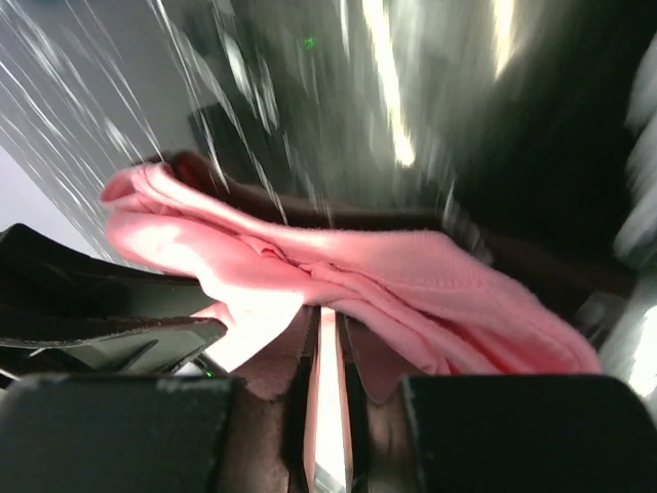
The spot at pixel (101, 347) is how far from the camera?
around 8.0 inches
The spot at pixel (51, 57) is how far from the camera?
around 7.5 inches
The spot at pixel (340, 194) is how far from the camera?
around 4.5 inches
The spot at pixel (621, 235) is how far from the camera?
around 2.8 inches
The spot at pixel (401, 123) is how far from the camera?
around 3.3 inches
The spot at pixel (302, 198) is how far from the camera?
around 5.1 inches
